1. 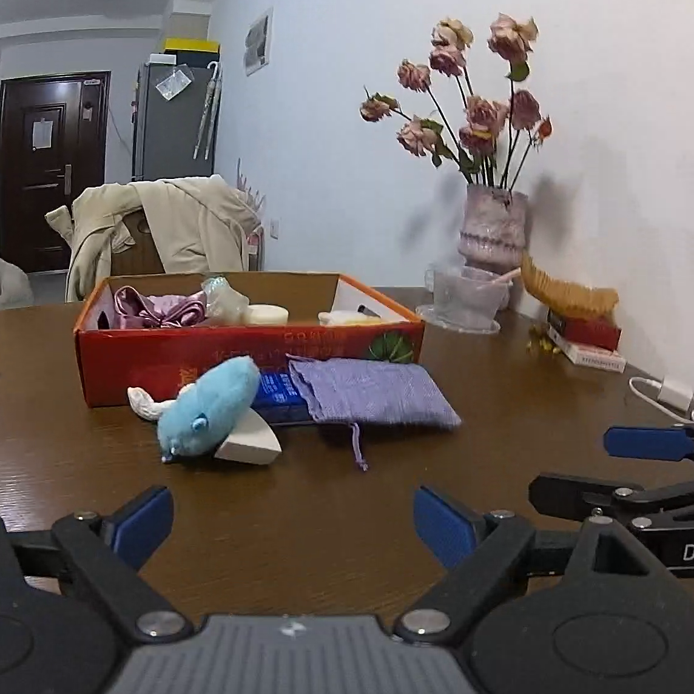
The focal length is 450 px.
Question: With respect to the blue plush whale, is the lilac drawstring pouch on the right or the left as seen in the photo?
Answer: right

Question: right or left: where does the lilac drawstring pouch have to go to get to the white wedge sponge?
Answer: left

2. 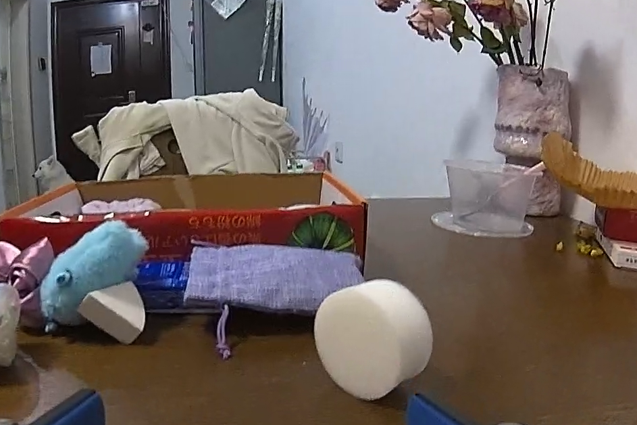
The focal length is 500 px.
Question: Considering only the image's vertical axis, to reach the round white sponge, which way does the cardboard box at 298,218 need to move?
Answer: down

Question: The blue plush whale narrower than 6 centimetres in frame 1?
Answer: yes

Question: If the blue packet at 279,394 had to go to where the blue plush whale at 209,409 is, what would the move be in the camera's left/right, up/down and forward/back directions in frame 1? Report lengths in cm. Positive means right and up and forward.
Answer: [-4.3, -0.8, -7.7]

